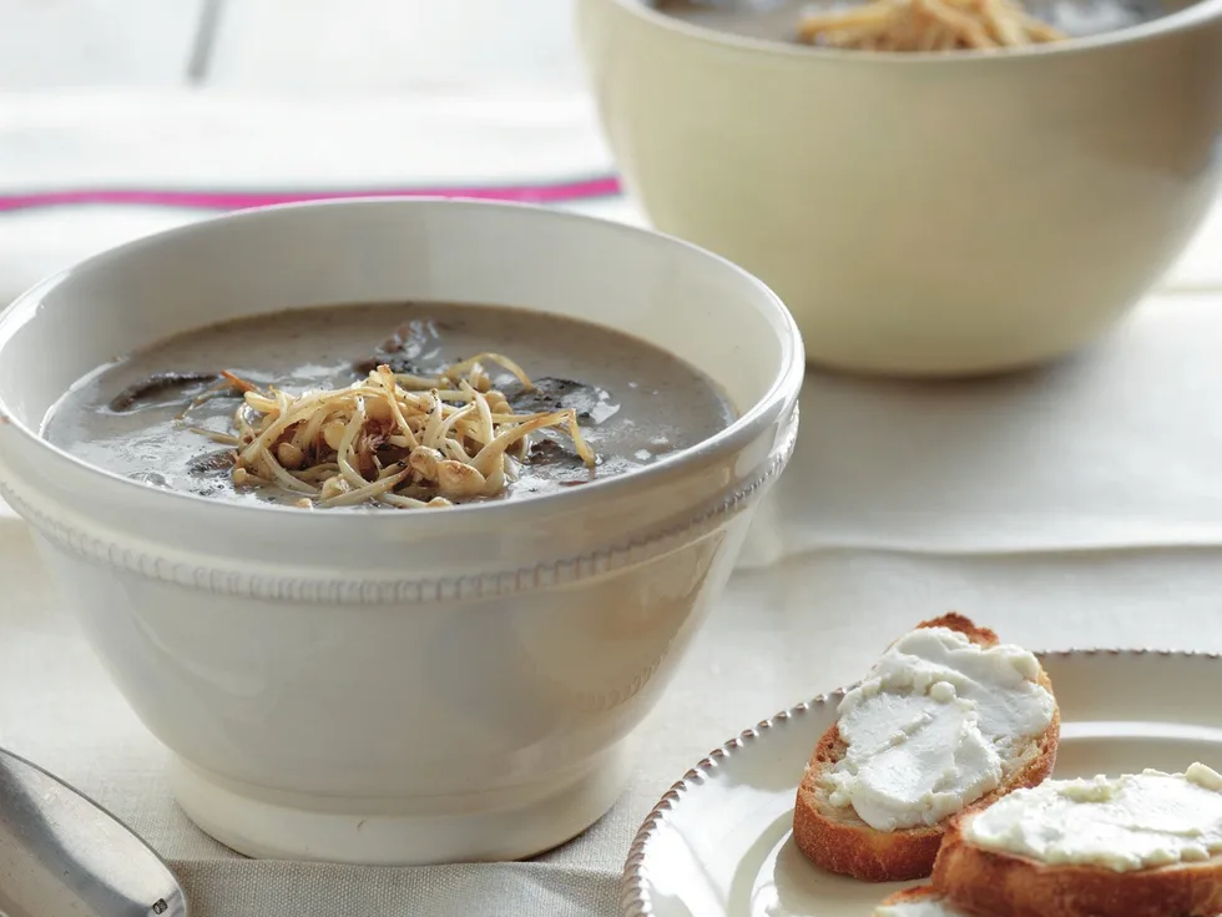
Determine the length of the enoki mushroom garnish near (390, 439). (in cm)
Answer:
~6cm
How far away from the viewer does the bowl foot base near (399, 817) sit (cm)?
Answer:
~46cm
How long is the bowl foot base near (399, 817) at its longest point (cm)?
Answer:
~7cm
